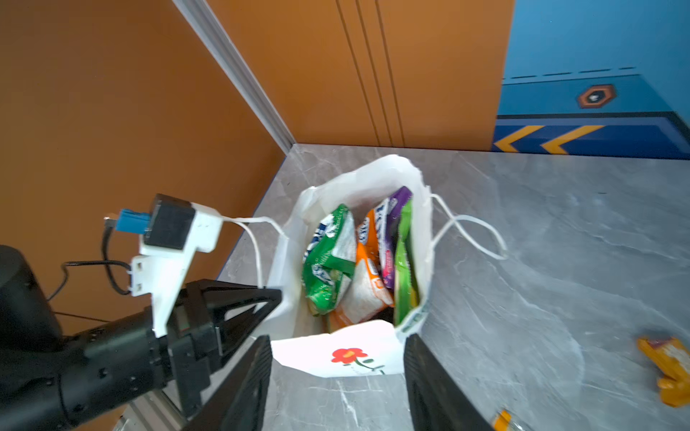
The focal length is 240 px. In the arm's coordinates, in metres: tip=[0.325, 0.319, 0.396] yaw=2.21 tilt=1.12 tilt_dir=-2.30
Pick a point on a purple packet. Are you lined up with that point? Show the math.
Purple packet: pixel (396, 201)
Where the gripper would land if it went straight down: (426, 379)
Gap right in the image: about 0.018 m (as if seen from straight overhead; perspective puts the point's pixel left of the landing spot)
Gap up in the image: about 0.176 m
Image right, in the arm's axes = (cos(yaw), sin(yaw)) = (cos(2.21), sin(2.21)) = (-0.597, 0.803)
Image up, in the arm's axes = (-sin(yaw), cos(yaw)) = (-0.803, -0.597)
Move = gap right * image right + gap up * image up = 0.018 * (-0.597, 0.803) + 0.176 * (-0.803, -0.597) = (-0.152, -0.091) m
New position = tip + move = (0.325, 0.319) + (-0.152, -0.091) = (0.173, 0.228) m
Length of the move = sqrt((-0.152)^2 + (-0.091)^2) = 0.177 m
Lined up (within 0.02 m)? 0.177 >= 0.02, so no
